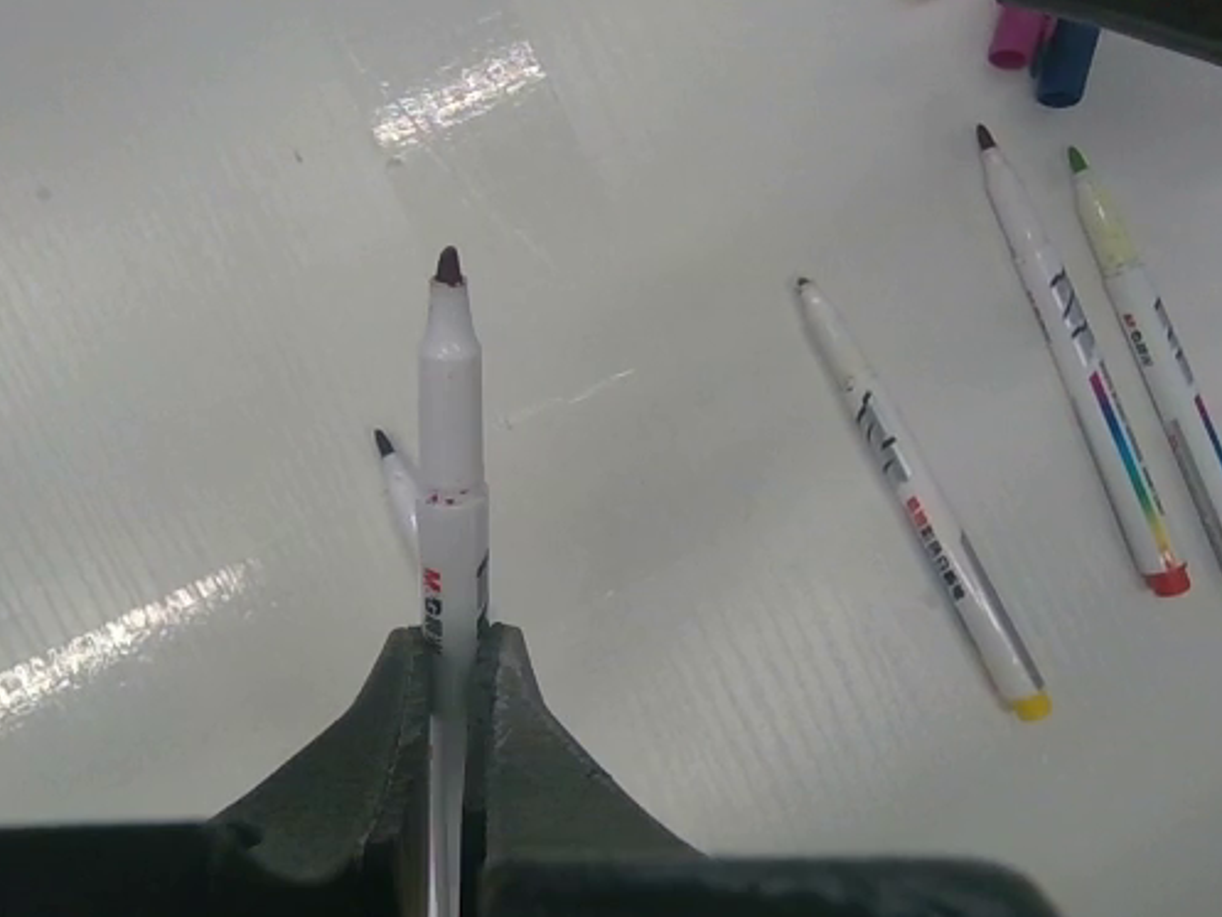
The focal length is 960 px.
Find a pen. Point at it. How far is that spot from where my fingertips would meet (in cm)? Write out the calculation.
Where the fingertips would meet: at (461, 649), depth ≈ 14.8 cm
Pen: at (1122, 465), depth ≈ 25.0 cm
Forward = object depth - fingertip depth = 25.0 - 14.8 = 10.2 cm
Right of the fingertips ≈ 16.9 cm
Down from the fingertips ≈ -3.1 cm
Distance = √(forward² + right² + down²) = √(10.2² + 16.9² + (-3.1)²) = 20.0 cm
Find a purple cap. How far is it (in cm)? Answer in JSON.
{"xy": [1019, 35], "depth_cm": 24.7}
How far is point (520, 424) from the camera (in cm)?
23.9
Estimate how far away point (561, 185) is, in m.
0.24
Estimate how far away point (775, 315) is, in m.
0.25
